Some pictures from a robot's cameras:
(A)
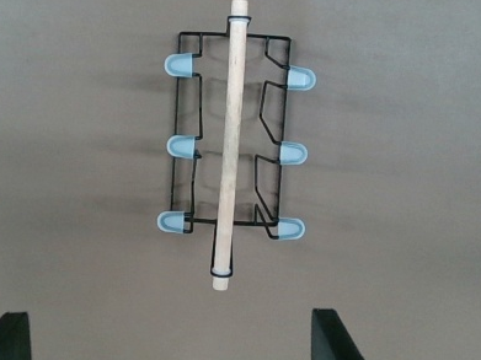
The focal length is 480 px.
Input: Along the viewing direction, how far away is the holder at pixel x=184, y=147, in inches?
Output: ~20.5 in
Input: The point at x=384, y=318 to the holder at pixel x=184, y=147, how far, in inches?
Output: ~13.2 in
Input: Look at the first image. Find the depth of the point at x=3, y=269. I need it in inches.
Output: ~23.6 in
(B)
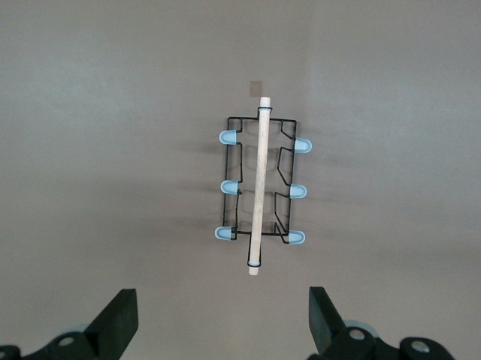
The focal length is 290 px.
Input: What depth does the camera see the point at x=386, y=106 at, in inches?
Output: ~21.3 in
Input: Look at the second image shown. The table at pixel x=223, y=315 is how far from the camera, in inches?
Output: ~24.1 in
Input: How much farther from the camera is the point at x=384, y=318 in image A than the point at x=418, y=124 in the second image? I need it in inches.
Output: 3.2 in
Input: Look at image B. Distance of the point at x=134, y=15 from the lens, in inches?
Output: ~21.4 in
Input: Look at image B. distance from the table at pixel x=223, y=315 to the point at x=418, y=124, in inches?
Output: ~21.3 in
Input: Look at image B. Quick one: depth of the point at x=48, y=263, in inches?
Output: ~24.3 in
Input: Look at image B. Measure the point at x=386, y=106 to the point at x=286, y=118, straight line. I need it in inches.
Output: ~7.4 in
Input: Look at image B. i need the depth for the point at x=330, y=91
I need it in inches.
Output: ~21.4 in
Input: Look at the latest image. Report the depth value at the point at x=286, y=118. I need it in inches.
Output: ~21.8 in
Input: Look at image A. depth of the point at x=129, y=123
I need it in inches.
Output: ~22.2 in
